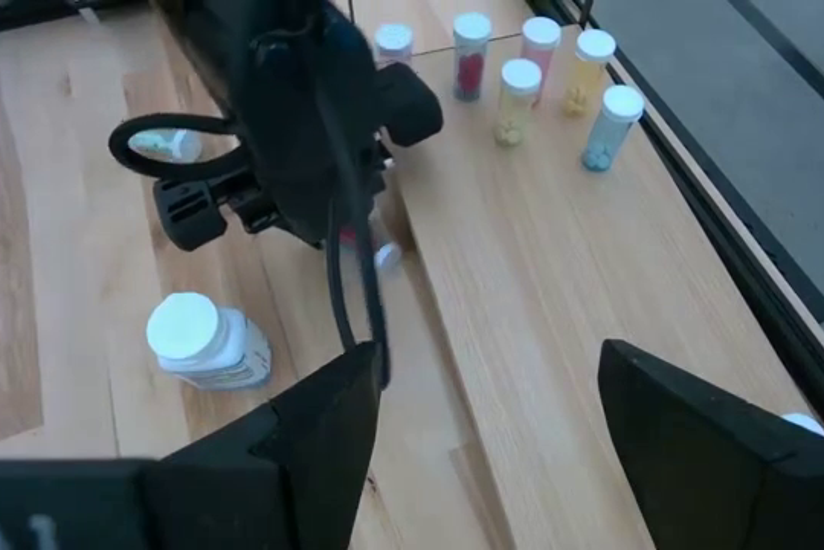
For the pink bottle at pixel (540, 29) to reach the white-capped bottle at pixel (208, 344), which vertical direction in the image does it need to move?
Options: down | up
down
Starting at the white-capped bottle at pixel (208, 344) in the picture, would you move down or up to reach the small teal bottle at pixel (621, 109)?
Options: up | down
up
Which side of the image would the pink bottle at pixel (540, 29) move toward on its way to the white-capped bottle at pixel (208, 344), the left or the right?
Options: right | left
left
In the photo, does the small teal bottle at pixel (621, 109) sit to the right or to the left of the fingertips?
Options: left | right
right
Does a forward translation of 0.2 metres leave the gripper's fingertips short of the point level with the pink bottle at pixel (540, 29)?
Options: No | Yes
Yes
